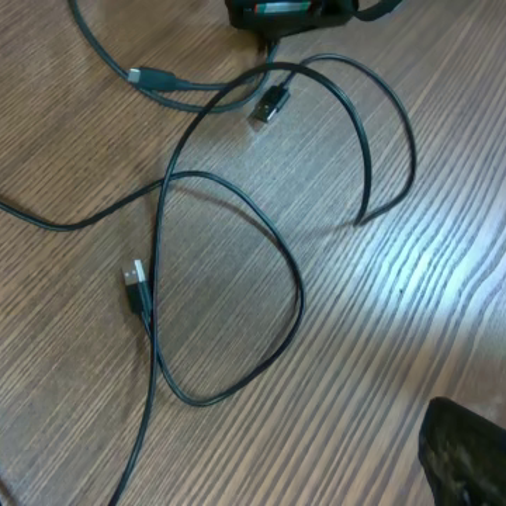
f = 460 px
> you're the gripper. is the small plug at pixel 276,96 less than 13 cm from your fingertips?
nope
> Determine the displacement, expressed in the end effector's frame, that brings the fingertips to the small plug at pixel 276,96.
4.6 cm to the right; 3.2 cm up; 26.2 cm forward
